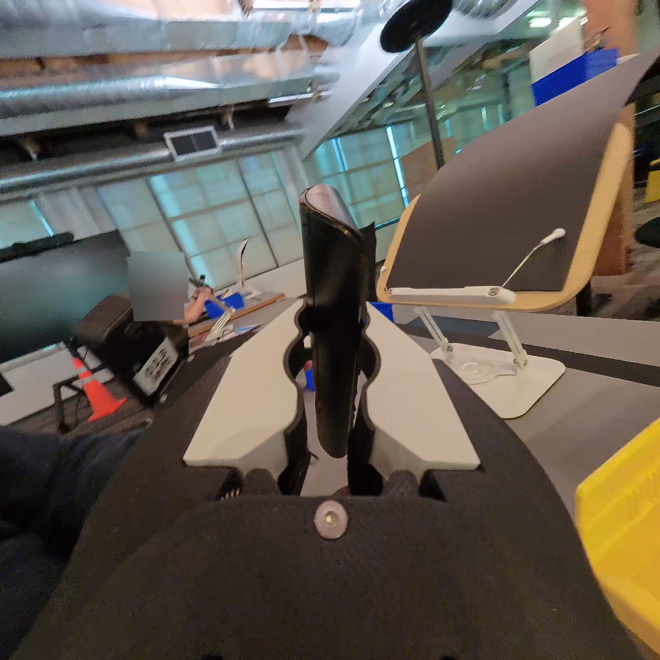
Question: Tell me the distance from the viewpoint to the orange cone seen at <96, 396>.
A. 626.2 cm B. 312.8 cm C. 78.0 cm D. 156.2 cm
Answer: B

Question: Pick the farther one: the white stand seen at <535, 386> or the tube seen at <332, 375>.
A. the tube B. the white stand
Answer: B

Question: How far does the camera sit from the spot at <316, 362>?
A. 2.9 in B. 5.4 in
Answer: B

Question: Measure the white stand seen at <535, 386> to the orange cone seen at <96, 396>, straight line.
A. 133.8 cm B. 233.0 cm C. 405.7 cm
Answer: C

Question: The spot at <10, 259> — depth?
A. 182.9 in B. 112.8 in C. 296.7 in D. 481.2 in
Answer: B

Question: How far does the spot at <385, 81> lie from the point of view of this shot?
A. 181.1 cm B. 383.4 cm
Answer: B

